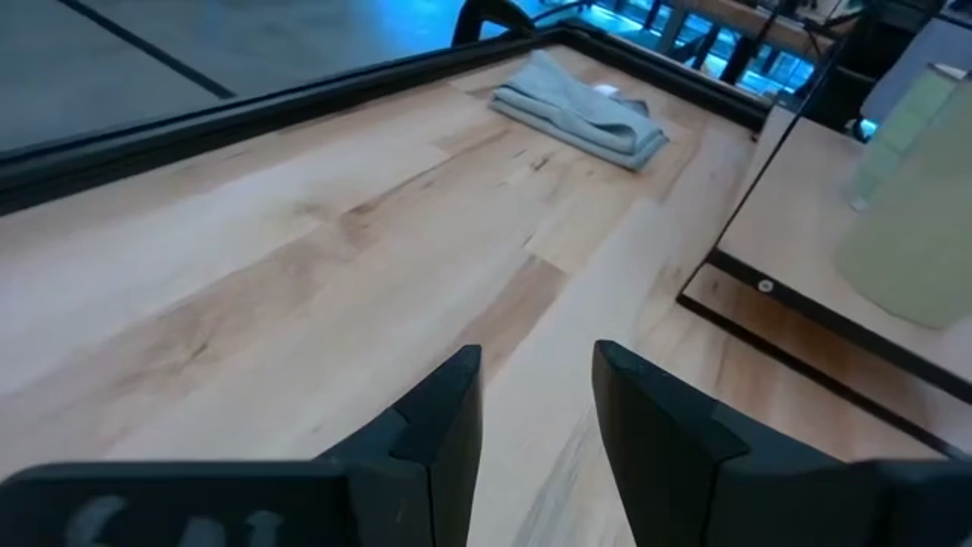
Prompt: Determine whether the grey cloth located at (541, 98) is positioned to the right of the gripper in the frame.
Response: yes

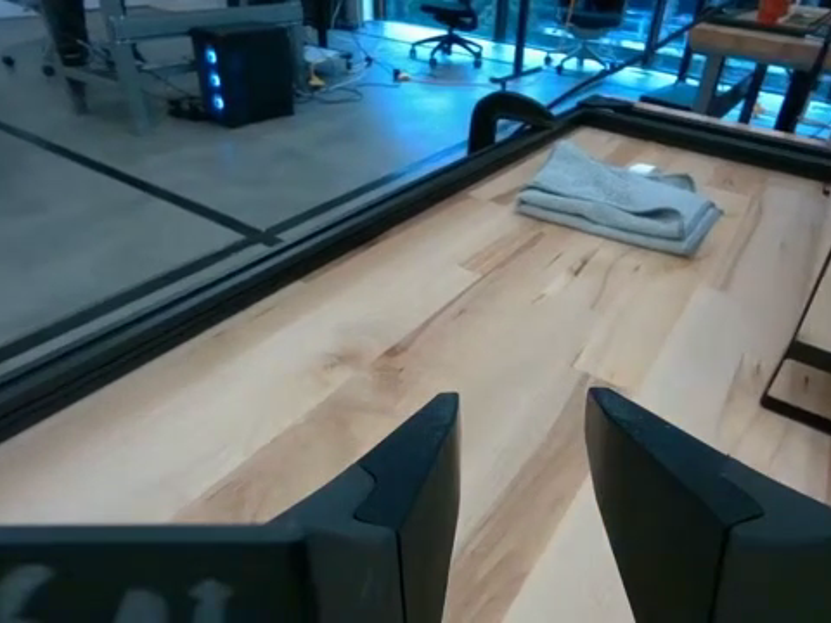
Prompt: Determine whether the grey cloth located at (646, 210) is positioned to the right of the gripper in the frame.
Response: yes

